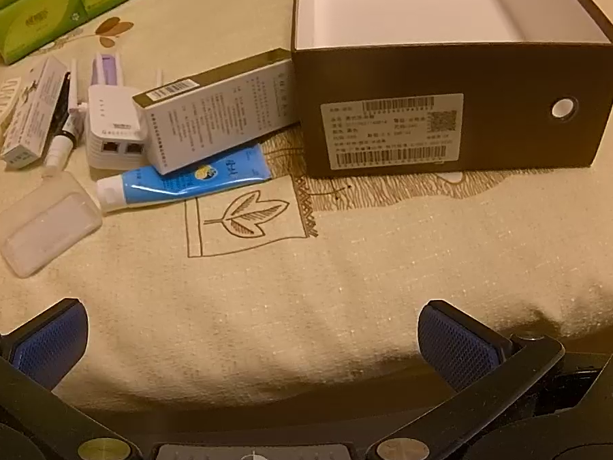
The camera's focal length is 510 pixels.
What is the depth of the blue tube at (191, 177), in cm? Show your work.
Real span ≈ 14.0 cm
Endpoints: (98, 197), (266, 162)
Span in the image = √((266 - 98)² + (197 - 162)²) = 172 px
Distance = focal length · real span / span in the image = 510 · 14.0 / 172 = 41.5 cm
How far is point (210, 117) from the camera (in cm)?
40.0
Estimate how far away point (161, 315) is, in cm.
34.1
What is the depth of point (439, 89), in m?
0.325
